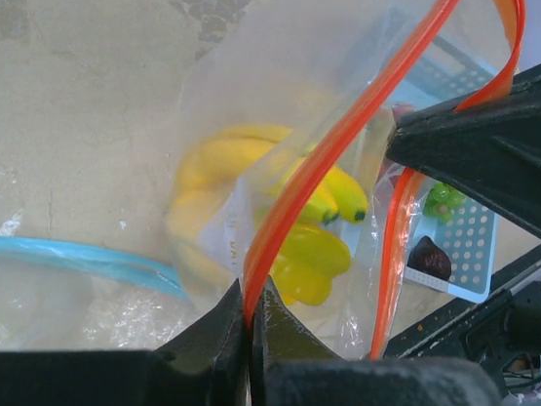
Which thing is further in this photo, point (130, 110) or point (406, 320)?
point (406, 320)

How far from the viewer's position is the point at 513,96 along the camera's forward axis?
0.128 meters

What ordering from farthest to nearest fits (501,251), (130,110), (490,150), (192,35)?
(501,251) > (192,35) > (130,110) > (490,150)

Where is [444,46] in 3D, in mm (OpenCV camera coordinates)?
(208, -188, 456)

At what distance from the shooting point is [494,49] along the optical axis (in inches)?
25.03

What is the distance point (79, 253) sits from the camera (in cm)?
31.5

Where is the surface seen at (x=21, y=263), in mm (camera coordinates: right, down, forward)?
(-201, 49, 305)

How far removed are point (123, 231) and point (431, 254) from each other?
34.4 cm

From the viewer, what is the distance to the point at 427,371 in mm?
31

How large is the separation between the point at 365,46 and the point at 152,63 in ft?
0.924

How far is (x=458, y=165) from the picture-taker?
143mm

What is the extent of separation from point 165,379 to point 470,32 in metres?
0.725

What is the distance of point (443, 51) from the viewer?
47.3 cm

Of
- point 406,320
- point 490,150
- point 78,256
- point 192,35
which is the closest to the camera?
point 490,150

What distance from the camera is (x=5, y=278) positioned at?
0.979 feet

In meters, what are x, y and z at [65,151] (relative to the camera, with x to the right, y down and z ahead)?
(-0.179, -0.045, 0.333)

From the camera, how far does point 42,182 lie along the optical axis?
1.054 ft

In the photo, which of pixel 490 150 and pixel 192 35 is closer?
pixel 490 150

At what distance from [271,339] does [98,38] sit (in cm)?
37.1

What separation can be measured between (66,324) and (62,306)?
0.049 feet

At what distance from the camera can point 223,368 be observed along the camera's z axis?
6.8 centimetres

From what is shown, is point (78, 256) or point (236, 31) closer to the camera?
point (78, 256)

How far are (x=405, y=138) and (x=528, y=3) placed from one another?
723mm
